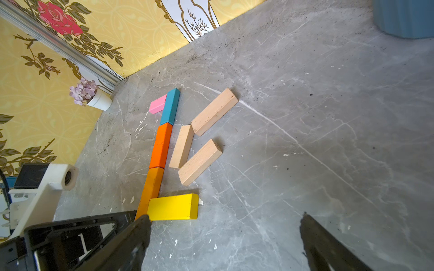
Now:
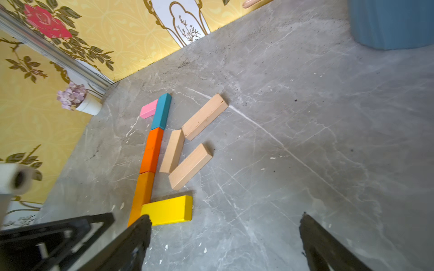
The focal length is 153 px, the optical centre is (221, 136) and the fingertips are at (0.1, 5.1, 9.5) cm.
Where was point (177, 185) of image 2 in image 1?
[186, 180]
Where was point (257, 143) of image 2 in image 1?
[269, 139]
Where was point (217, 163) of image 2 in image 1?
[227, 159]
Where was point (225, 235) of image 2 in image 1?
[235, 232]
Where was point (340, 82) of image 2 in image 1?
[360, 74]
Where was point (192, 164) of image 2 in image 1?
[202, 159]
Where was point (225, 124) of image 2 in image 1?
[235, 119]
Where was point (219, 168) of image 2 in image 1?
[230, 164]
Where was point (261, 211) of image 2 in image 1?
[273, 210]
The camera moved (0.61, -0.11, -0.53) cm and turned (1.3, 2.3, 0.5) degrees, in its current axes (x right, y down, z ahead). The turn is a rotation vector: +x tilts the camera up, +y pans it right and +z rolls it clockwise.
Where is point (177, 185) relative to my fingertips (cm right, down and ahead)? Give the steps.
Match in image 1: (186, 180)
Lens distortion: small
With the camera's turn undone = (186, 180) rotated by (-1.3, -2.3, -0.5) degrees = (180, 185)
Disparity in x = 180 - 177 = 3 px, too small to triangulate
Depth by eye ≈ 23.5 cm
Right of the camera ≈ -6.8 cm
Down from the camera ≈ 7.0 cm
Offset = (right, down, depth) - fingertips = (-6.8, 7.0, 23.5) - (0.1, 5.1, 9.5) = (-6.9, 1.9, 14.0) cm
Between the fingers? no
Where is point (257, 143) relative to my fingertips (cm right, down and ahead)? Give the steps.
Match in image 1: (269, 139)
Lens distortion: small
With the camera's turn undone = (269, 139) rotated by (-1.3, -2.3, -0.5) degrees = (262, 142)
Disparity in x = 262 - 257 = 5 px, too small to triangulate
Depth by eye ≈ 21.2 cm
Right of the camera = (x - centre x) × depth / focal length = (257 - 221) × 21.2 / 153 = 5.0 cm
Down from the camera = (y - centre y) × depth / focal length = (143 - 136) × 21.2 / 153 = 1.0 cm
Offset = (right, down, depth) - fingertips = (5.0, 1.0, 21.2) - (0.1, 5.1, 9.5) = (4.9, -4.1, 11.7) cm
Between the fingers? no
